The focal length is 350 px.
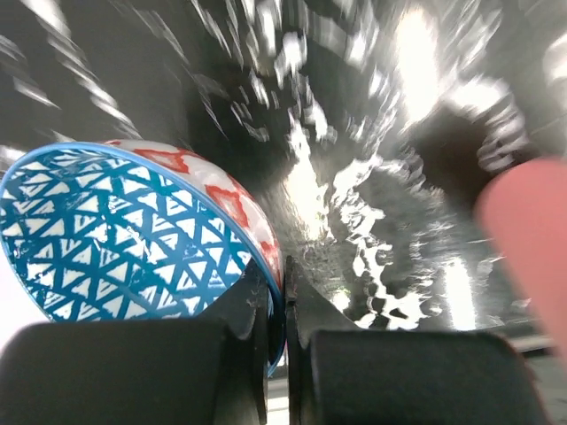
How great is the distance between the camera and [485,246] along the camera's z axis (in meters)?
0.235

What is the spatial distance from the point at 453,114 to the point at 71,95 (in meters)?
0.228

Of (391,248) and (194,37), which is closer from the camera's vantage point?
(194,37)

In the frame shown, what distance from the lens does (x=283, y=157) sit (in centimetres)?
21.7

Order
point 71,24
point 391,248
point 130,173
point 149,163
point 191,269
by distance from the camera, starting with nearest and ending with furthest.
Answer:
1. point 149,163
2. point 130,173
3. point 191,269
4. point 71,24
5. point 391,248

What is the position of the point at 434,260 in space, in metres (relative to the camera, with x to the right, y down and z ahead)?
(0.106, 0.032, 0.244)

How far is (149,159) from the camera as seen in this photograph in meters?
0.102

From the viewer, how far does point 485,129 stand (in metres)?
0.200

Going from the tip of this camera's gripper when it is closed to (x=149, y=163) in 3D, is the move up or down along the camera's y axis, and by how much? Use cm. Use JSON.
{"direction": "up", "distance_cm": 3.5}

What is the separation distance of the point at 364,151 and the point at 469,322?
165 millimetres

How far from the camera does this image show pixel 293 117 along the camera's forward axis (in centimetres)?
20.5

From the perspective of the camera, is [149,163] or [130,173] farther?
[130,173]

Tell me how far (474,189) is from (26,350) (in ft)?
0.774

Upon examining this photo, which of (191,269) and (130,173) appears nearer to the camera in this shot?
(130,173)

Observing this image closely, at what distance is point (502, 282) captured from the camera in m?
0.248

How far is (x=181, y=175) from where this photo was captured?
0.333 ft

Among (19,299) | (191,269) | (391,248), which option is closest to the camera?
(191,269)

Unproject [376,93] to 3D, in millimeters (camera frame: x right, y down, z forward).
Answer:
(52, -70, 195)

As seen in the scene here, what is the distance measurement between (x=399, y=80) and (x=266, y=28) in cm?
7.8

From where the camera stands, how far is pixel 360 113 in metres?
0.201

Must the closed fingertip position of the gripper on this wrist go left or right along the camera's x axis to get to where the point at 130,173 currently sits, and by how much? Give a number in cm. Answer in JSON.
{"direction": "left", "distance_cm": 6.4}

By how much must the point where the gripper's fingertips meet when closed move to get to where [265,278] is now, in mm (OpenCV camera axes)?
(-4, 0, -43)

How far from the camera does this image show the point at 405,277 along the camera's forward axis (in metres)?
0.252

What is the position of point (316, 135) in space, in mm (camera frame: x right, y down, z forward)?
(19, -49, 209)

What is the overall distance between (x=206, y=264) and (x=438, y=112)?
0.506ft

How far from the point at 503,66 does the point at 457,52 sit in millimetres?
27

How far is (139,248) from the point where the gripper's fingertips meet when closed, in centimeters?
7.0
